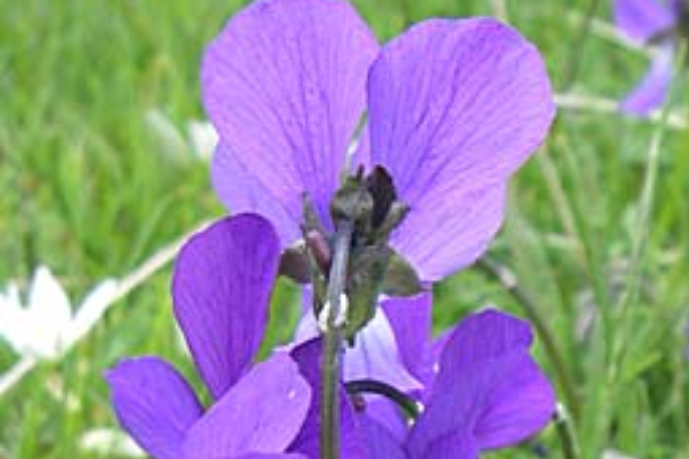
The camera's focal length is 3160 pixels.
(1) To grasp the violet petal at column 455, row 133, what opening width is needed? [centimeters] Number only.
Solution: 1.3
